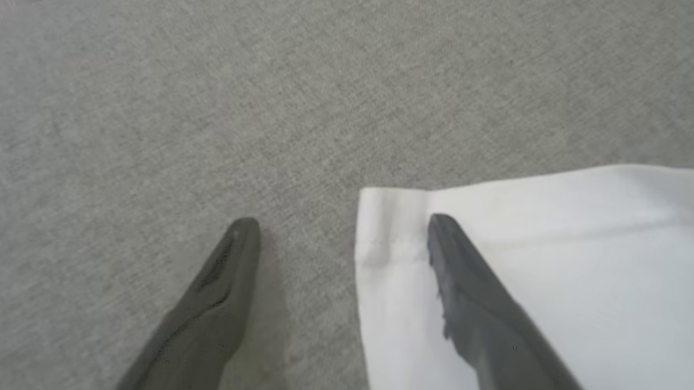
**What's the z-distance of the surface at [221, 46] from the camera? Roughly is fine.**
roughly 5 inches

**What's the camera's distance to the surface at [357, 248]? Roughly is fine.**
roughly 4 inches

**For this image, determine the depth of the surface at [556, 264]. Roughly is fine.**
roughly 4 inches

